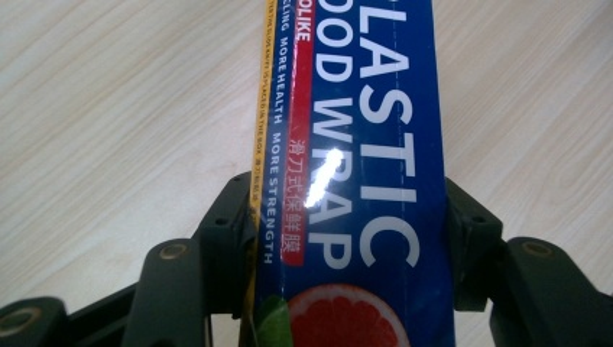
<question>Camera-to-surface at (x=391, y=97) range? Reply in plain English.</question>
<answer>The depth of the surface at (x=391, y=97) is 0.089 m.</answer>
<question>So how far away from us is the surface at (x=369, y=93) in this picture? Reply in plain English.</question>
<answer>The z-distance from the camera to the surface at (x=369, y=93) is 0.088 m.</answer>
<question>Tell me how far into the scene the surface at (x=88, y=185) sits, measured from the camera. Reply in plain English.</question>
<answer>The depth of the surface at (x=88, y=185) is 0.180 m.</answer>
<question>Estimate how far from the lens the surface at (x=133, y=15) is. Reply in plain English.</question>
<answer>The surface at (x=133, y=15) appears at a camera distance of 0.190 m.</answer>
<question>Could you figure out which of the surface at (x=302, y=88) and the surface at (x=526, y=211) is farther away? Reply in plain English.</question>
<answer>Of the surface at (x=302, y=88) and the surface at (x=526, y=211), the camera is farther from the surface at (x=526, y=211).</answer>
